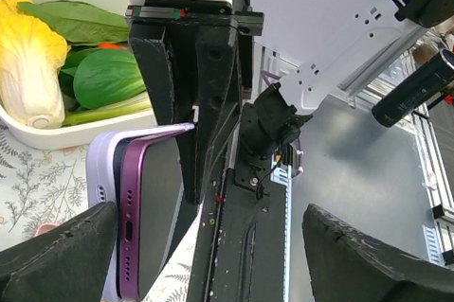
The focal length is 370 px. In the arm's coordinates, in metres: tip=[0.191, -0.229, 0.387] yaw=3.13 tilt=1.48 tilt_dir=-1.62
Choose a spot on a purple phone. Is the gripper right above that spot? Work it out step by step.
Purple phone: pixel (152, 182)
Spot straight below the gripper: (166, 258)
Error right in the picture ≈ -0.020 m
Error up in the picture ≈ 0.018 m
Picture right, in the arm's axes = (cos(yaw), sin(yaw)) = (cos(3.13), sin(3.13)) = (-1.000, 0.012)
Picture up, in the arm's axes = (-sin(yaw), cos(yaw)) = (-0.012, -1.000)
Move = error right · picture right + error up · picture up = -0.020 · (-1.000, 0.012) + 0.018 · (-0.012, -1.000) = (0.020, -0.018) m
New position = tip + move = (0.191, -0.229) + (0.020, -0.018) = (0.211, -0.247) m
Length of the move = √(0.020² + (-0.018)²) = 0.027 m
Lined up (within 0.02 m)? 0.027 ≥ 0.02, so no
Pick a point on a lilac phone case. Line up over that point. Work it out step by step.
Lilac phone case: pixel (101, 151)
Spot straight below the gripper: (166, 258)
Error right in the picture ≈ -0.044 m
Error up in the picture ≈ 0.020 m
Picture right, in the arm's axes = (cos(yaw), sin(yaw)) = (cos(3.13), sin(3.13)) = (-1.000, 0.012)
Picture up, in the arm's axes = (-sin(yaw), cos(yaw)) = (-0.012, -1.000)
Move = error right · picture right + error up · picture up = -0.044 · (-1.000, 0.012) + 0.020 · (-0.012, -1.000) = (0.044, -0.021) m
New position = tip + move = (0.191, -0.229) + (0.044, -0.021) = (0.235, -0.250) m
Length of the move = √(0.044² + (-0.021)²) = 0.049 m
Lined up before the move (within 0.02 m)? 0.049 ≥ 0.02, so no
